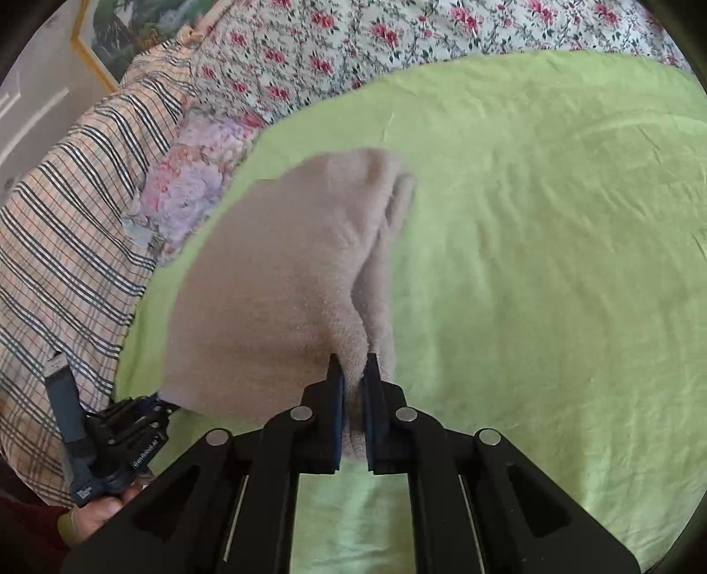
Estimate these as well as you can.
Quick one: depth of the surface at 226,205? (Unit: centimetres) Reply in plain English.
52.9 centimeters or so.
Quick one: depth of the surface at 397,111? (Unit: centimetres) Reply in plain English.
35.0 centimeters or so.
Quick one: depth of the surface at 504,291? (Unit: centimetres) Reply in plain English.
16.0 centimeters or so.
Quick one: depth of the surface at 441,368? (Unit: centimetres) Reply in plain English.
15.9 centimeters or so.
Quick one: depth of the surface at 310,504? (Unit: centimetres) Reply in plain English.
13.7 centimeters or so.
